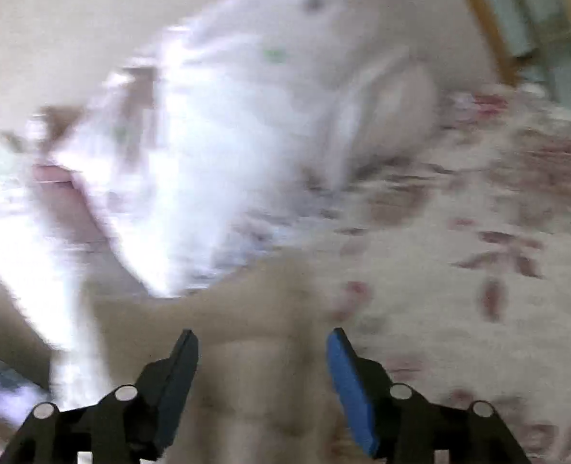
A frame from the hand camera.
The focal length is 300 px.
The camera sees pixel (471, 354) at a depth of 16.1 cm.
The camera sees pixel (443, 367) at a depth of 16.8 cm.
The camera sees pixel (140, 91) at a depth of 33.5 cm.
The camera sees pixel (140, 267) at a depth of 41.6 cm.
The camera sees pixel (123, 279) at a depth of 46.0 cm.
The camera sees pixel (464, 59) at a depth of 40.5 cm.
